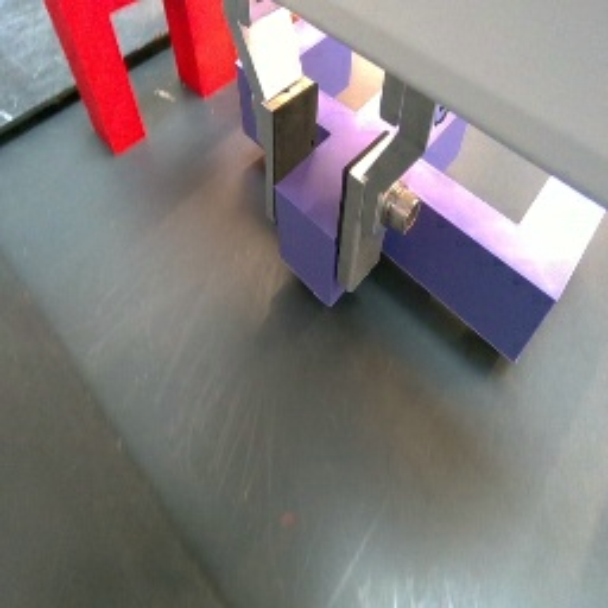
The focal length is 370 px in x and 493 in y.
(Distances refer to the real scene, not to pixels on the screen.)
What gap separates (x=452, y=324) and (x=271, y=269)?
0.265 ft

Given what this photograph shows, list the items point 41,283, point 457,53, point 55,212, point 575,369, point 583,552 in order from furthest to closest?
point 55,212 > point 41,283 > point 575,369 > point 583,552 > point 457,53

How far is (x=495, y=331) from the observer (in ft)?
0.483

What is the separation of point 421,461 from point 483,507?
2.2cm

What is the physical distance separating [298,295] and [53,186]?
0.148 metres

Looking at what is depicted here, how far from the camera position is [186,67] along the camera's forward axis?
0.240 meters

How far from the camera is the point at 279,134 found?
0.141m

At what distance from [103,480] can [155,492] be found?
20mm

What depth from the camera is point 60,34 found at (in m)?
0.187

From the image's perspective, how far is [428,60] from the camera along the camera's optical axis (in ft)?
0.217

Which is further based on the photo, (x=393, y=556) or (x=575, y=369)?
(x=575, y=369)

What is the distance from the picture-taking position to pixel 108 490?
110mm

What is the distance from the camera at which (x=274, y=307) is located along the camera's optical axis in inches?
6.38

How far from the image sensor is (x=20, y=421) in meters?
0.110

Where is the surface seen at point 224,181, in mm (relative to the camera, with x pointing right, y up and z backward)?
(-39, 51, -202)

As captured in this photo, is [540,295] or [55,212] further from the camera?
[55,212]

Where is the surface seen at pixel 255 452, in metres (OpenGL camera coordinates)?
(-0.015, -0.039, -0.133)

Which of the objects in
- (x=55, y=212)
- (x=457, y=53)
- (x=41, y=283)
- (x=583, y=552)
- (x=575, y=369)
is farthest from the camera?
(x=55, y=212)

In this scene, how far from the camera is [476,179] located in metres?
0.199

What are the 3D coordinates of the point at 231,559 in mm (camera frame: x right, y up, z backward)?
(-21, -60, -117)

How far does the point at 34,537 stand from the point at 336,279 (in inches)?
4.47

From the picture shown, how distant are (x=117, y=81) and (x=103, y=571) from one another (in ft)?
0.600

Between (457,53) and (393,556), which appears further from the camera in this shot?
(393,556)
